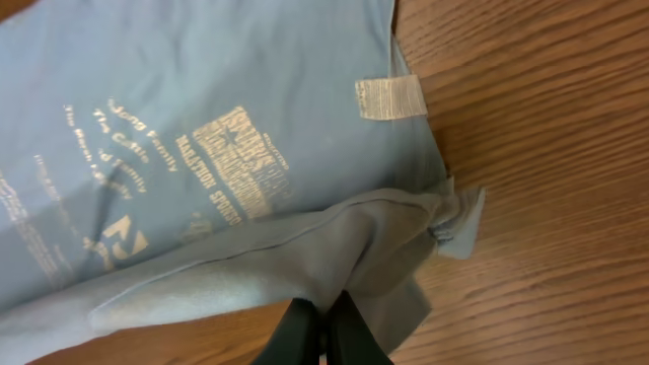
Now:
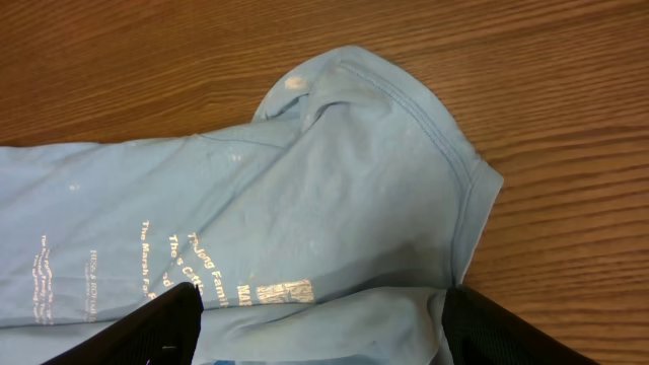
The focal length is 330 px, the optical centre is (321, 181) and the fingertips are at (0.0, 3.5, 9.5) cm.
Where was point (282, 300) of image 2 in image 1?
[223, 138]
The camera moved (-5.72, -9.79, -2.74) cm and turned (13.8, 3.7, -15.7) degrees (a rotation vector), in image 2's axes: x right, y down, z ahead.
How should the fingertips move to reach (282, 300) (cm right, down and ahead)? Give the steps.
Match in image 1: (223, 138)
Lens distortion: small
With the camera's turn undone = (223, 138) rotated by (-13.8, -3.7, 15.7) degrees = (206, 189)
Shift in y = 189 - 300 = -111 px
Pixels from centre = 189 - 181 = 8 px
Depth = (focal length * move down - pixels from centre * move ahead) / shift = (330 * (-9.79) - 8 * (-2.74)) / (-111) = (-3230.7 - (-21.92)) / (-111) = -3208.78 / (-111) = 28.9 cm
Right of the camera = (x - centre x) * depth / focal length = (282 - 321) * 28.9 / 330 = -3.4 cm
Down from the camera = (y - centre y) * depth / focal length = (300 - 181) * 28.9 / 330 = 10.4 cm
From the fingertips = (right, down, depth) - fingertips = (-3.4, 10.4, 28.9) - (0.0, 3.5, 9.5) = (-3.4, 6.9, 19.4) cm
Would closing now pinch that exact spot? no
